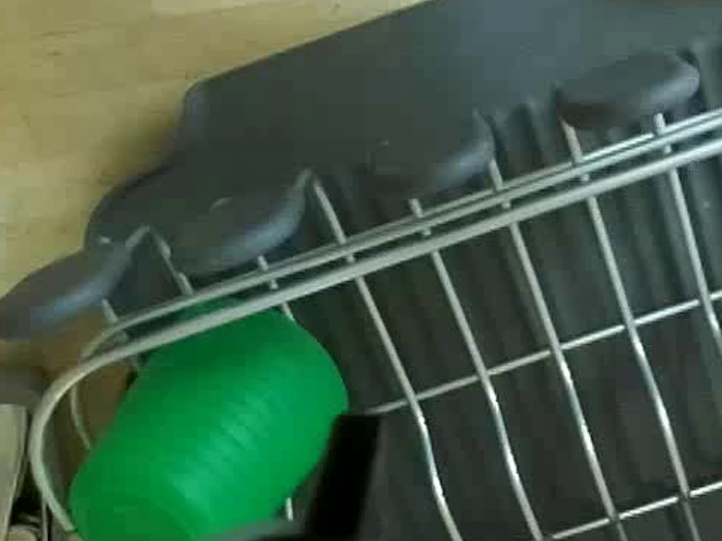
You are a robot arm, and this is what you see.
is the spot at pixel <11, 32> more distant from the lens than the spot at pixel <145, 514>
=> Yes.
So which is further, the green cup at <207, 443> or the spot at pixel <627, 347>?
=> The spot at pixel <627, 347> is the more distant one.
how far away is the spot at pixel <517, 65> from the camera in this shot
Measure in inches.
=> About 15.7 inches.
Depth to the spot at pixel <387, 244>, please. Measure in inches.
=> 16.0 inches, roughly.
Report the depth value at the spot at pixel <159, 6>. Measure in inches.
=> Roughly 16.7 inches.
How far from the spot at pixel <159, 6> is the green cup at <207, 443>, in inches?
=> It's about 6.7 inches.
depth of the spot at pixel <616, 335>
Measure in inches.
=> 16.8 inches from the camera.
